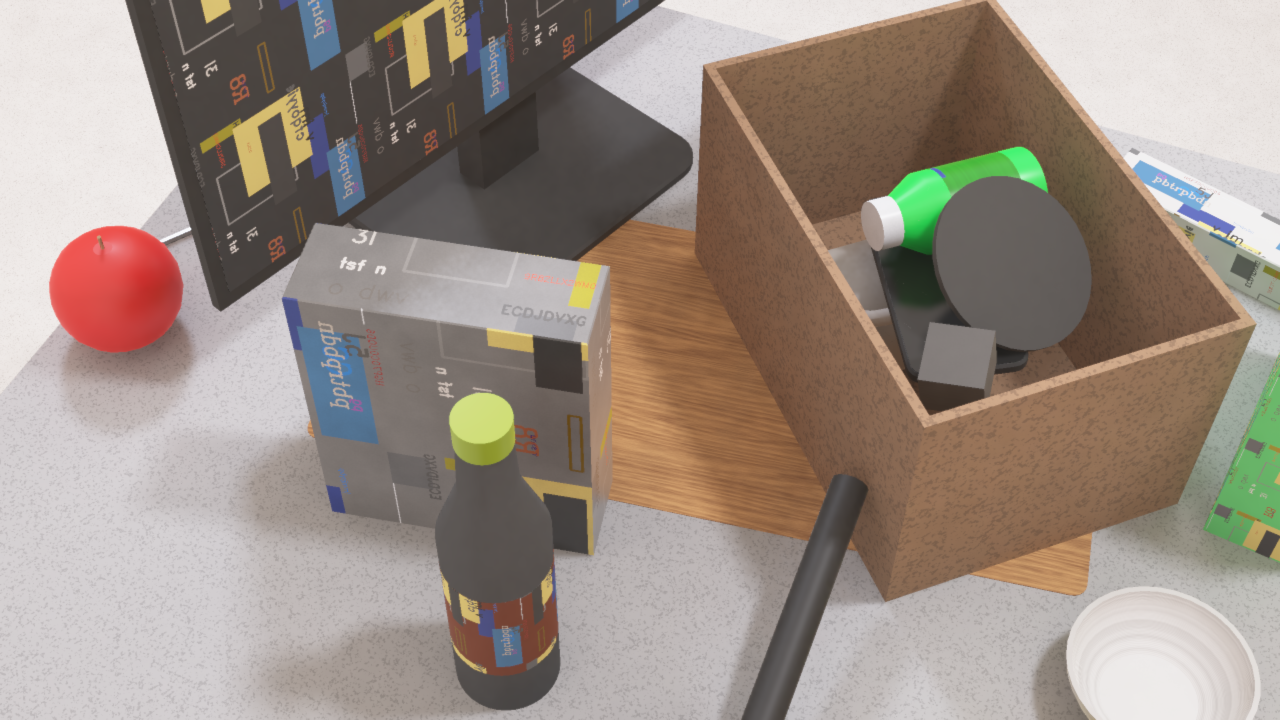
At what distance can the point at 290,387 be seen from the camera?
109.7 cm

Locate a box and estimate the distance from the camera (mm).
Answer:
(440, 347), 888 mm

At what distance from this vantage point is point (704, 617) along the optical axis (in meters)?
0.989

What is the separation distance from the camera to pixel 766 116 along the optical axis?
42.85 inches

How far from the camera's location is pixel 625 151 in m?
1.223

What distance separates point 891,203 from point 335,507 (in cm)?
38.1

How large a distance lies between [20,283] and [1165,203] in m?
1.577

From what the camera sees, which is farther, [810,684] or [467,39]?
[467,39]

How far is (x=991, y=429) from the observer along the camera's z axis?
2.922 ft

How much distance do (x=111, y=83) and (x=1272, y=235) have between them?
1.813 meters

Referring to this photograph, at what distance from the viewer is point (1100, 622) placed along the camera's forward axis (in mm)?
963

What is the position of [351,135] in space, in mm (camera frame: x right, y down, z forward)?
(-177, -138, 1037)

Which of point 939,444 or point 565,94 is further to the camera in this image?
point 565,94

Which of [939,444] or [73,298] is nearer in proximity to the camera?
[939,444]

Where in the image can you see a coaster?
(1012, 263)

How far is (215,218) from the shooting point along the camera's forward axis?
3.228ft

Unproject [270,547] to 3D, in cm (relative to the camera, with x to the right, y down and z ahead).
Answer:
(-22.3, 11.3, 101.9)

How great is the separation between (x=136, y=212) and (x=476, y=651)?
5.105 ft

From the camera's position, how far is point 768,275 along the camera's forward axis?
3.393 feet
